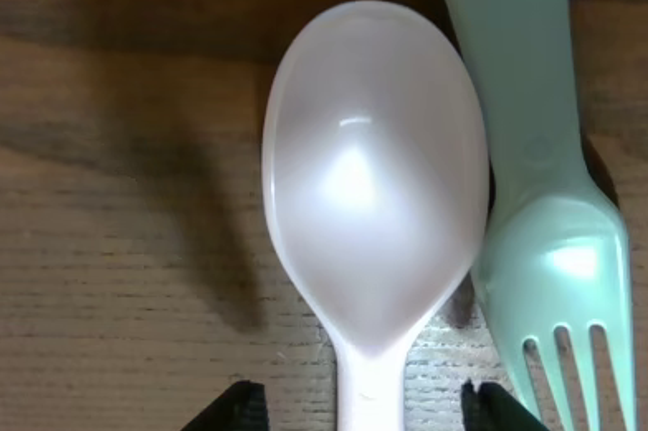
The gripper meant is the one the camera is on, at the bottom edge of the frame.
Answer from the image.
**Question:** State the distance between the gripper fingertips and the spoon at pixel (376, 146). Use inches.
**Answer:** 2.0 in

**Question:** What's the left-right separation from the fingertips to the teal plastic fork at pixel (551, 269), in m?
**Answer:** 0.032 m to the right

